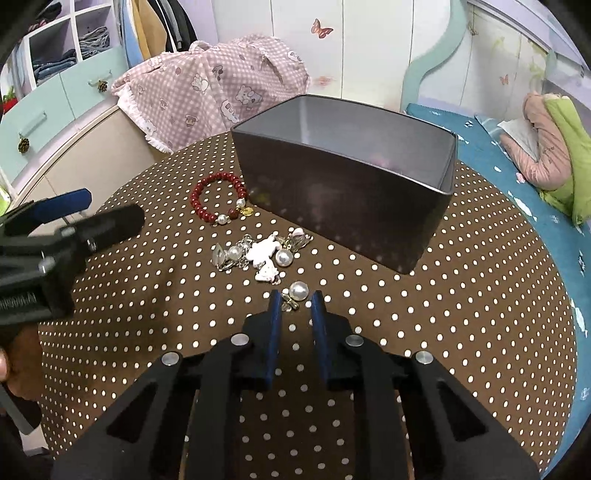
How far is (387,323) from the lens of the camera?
11.8 centimetres

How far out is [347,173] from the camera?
0.363ft

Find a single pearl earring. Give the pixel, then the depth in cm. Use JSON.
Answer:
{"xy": [297, 292], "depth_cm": 13.3}

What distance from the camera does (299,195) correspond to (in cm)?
14.5

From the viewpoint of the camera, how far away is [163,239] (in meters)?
0.17

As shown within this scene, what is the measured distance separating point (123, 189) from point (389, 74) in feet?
4.65

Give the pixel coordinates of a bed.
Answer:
(546,207)

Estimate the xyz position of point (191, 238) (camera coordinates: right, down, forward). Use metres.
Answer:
(-0.084, -0.002, 0.170)

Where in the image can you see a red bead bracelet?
(218,199)

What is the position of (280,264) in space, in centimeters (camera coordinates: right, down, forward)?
(-1.0, 1.5, 14.5)

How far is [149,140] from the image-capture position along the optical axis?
719 millimetres

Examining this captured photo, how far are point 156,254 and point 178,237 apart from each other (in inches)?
0.95

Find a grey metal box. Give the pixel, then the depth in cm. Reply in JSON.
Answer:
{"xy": [347, 192], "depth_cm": 12.0}

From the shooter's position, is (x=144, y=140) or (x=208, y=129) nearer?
(x=208, y=129)

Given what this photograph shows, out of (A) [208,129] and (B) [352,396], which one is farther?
(A) [208,129]

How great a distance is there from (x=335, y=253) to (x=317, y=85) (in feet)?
4.53

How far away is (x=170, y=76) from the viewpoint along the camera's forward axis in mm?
532

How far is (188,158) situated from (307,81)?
96.6 cm

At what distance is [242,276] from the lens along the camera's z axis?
0.14 m

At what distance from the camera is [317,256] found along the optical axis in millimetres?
151

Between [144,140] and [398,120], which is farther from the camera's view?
[144,140]
